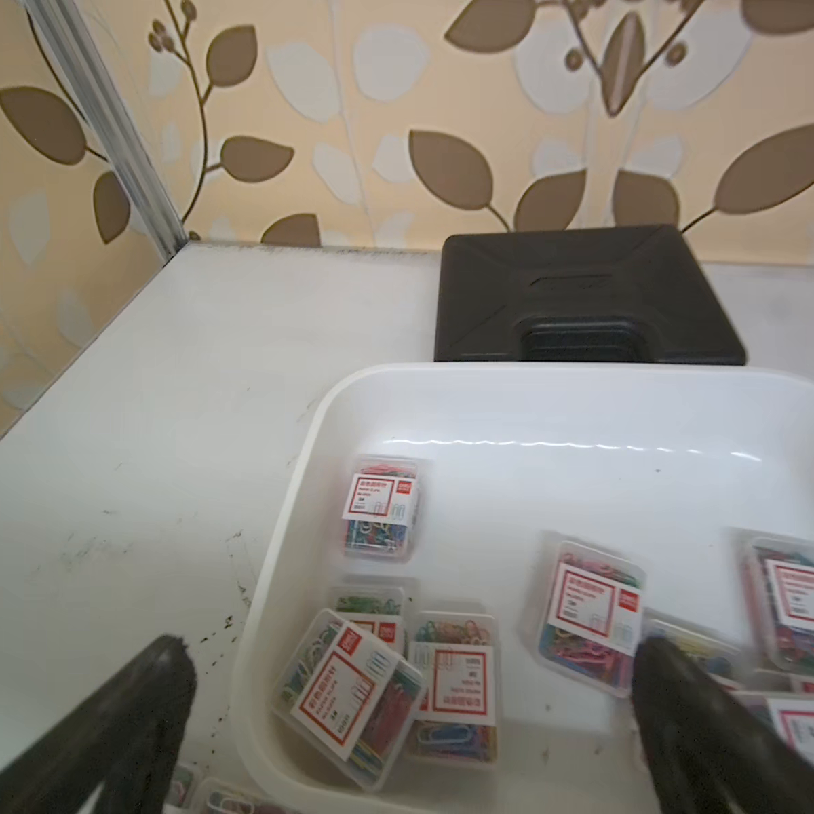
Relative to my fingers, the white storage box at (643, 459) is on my right.
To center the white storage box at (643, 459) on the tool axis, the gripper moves 6.8 inches right and 3.9 inches down.
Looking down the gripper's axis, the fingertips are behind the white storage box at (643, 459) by 8.8 inches.
